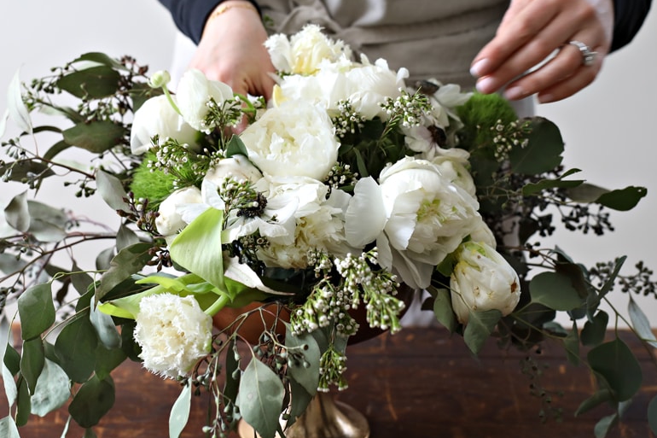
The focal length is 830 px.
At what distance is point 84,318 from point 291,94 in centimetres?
23

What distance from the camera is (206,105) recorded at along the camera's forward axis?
23.8 inches

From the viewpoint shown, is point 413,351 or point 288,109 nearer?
point 288,109

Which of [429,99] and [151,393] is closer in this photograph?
[429,99]

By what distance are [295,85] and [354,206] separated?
129 millimetres

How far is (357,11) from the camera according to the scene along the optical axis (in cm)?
95

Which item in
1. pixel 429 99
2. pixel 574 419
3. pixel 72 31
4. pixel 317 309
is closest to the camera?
pixel 317 309

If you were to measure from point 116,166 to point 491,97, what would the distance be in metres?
0.33

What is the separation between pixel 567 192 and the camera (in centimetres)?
74

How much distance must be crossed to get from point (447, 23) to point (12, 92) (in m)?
0.50

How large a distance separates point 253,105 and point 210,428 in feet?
0.82

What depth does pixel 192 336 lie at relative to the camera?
0.55 m

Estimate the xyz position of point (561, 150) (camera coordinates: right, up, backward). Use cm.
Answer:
(20, 6, -72)

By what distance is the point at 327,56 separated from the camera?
2.24 ft

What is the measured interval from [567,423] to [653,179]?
88cm

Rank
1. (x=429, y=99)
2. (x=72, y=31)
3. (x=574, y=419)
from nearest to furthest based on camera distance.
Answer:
1. (x=429, y=99)
2. (x=574, y=419)
3. (x=72, y=31)

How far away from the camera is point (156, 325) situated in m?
0.55

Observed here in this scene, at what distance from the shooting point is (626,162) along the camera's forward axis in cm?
159

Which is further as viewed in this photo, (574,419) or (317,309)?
(574,419)

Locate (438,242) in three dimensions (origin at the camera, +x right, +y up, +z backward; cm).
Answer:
(8, -2, -60)

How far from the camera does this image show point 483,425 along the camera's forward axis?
33.9 inches

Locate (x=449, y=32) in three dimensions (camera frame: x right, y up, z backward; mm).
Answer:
(139, 215, -954)

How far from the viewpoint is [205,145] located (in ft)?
2.13
